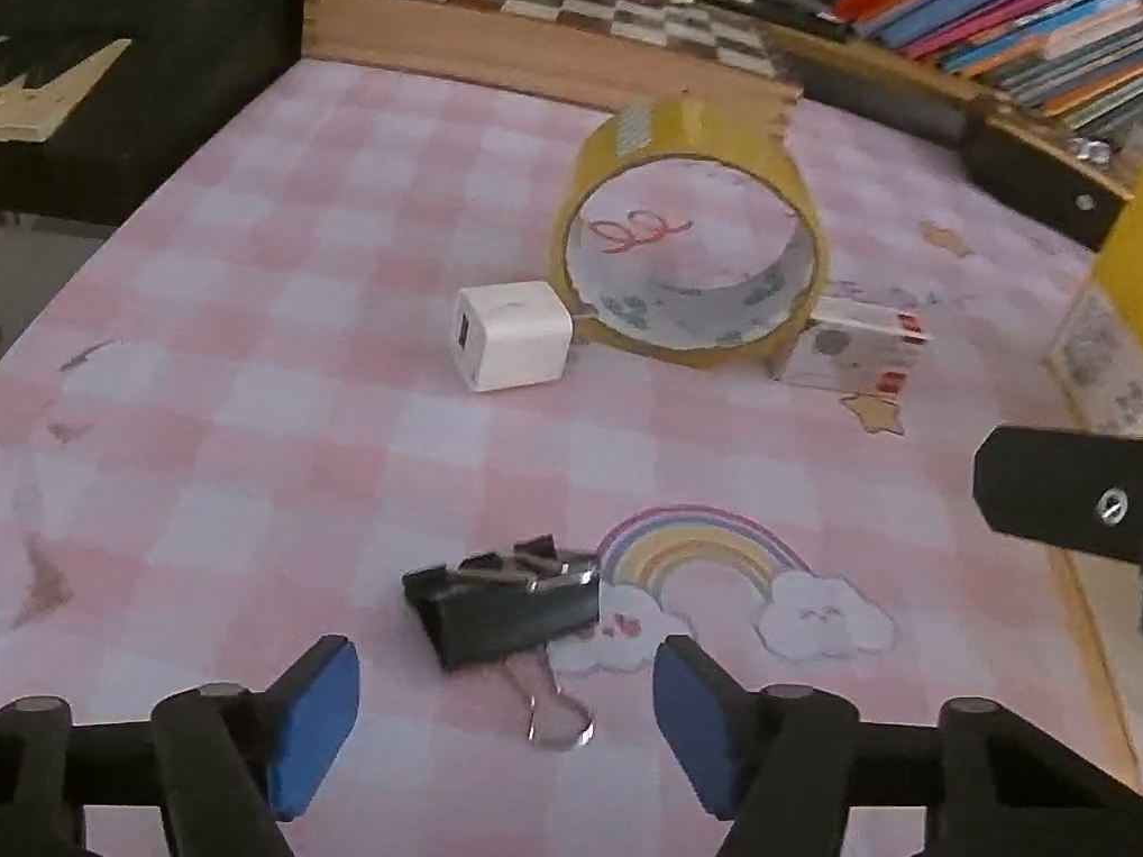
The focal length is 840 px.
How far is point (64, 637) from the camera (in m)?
0.179
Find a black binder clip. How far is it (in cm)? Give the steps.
Location: (502, 607)
Opposite edges: (423, 626), (600, 575)
Apparent span = √((600 − 423)² + (626 − 575)²) = 184 px
Real span ≈ 4.3 cm
Distance = focal length × real span ÷ apparent span = 840 × 4.3 ÷ 184 = 19.6 cm
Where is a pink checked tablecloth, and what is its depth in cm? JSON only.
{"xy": [266, 427], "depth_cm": 23.7}
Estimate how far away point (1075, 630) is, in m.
0.229
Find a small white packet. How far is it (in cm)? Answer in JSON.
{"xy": [856, 350], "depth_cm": 28.3}
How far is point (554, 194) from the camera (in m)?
0.363
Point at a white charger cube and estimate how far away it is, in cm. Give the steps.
Location: (513, 334)
Opposite edges: (506, 283), (518, 387)
Apparent span = √((518 − 506)² + (387 − 283)²) = 105 px
Real span ≈ 3.2 cm
Distance = focal length × real span ÷ apparent span = 840 × 3.2 ÷ 105 = 25.6 cm
